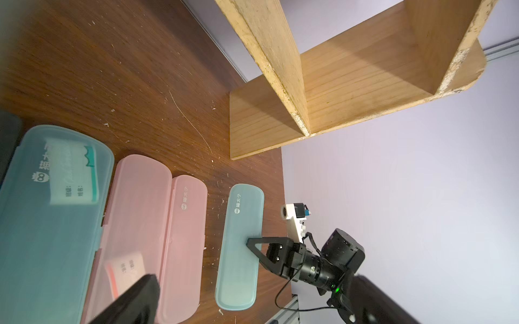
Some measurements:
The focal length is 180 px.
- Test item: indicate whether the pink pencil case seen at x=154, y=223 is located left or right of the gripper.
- Left.
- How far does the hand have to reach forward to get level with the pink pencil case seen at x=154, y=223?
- 14.9 cm.
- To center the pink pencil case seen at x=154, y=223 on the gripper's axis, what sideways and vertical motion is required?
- 15.7 cm to the left, 9.2 cm down.
